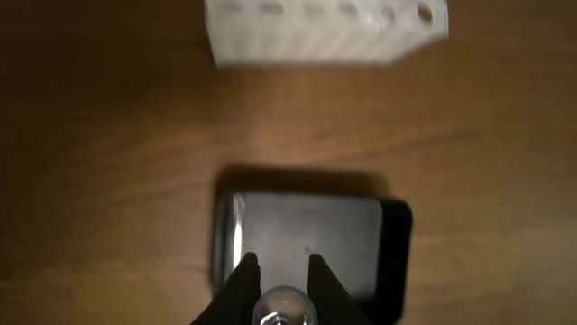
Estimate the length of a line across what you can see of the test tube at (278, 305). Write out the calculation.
Actual span: about 1.4 cm
Edges: (255, 305), (313, 305)
Span in the image = 313 - 255 = 58 px
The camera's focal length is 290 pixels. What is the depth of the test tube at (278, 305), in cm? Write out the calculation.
Distance from the camera = focal length * actual span / span in the image = 290 * 1.4 / 58 = 7.0 cm
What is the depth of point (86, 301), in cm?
27.4
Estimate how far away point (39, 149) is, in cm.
26.0
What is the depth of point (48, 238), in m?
0.27
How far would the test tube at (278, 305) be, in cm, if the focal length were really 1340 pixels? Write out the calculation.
Distance from the camera = focal length * actual span / span in the image = 1340 * 1.4 / 58 = 32.3 cm
